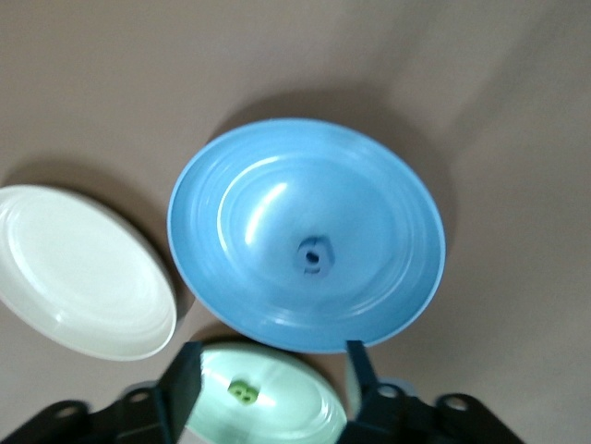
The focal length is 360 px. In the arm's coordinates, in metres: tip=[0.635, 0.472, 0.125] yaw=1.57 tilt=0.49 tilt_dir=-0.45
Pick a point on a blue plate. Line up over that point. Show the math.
Blue plate: at (307, 236)
Where the gripper would land: (317, 220)
Error right in the picture ≈ -0.008 m
Error up in the picture ≈ -0.015 m
Picture right, in the arm's axes = (cos(yaw), sin(yaw)) = (cos(1.57), sin(1.57)) = (0.001, 1.000)
Picture up, in the arm's axes = (-sin(yaw), cos(yaw)) = (-1.000, 0.001)
Move = error right × picture right + error up × picture up = -0.008 × (0.001, 1.000) + (-0.015) × (-1.000, 0.001) = (0.015, -0.008) m
New position = tip + move = (0.635, 0.472) + (0.015, -0.008) = (0.650, 0.464) m
Length of the move = √(0.015² + (-0.008)²) = 0.017 m
Lined up already (within 0.02 m)? 0.017 < 0.02, so yes
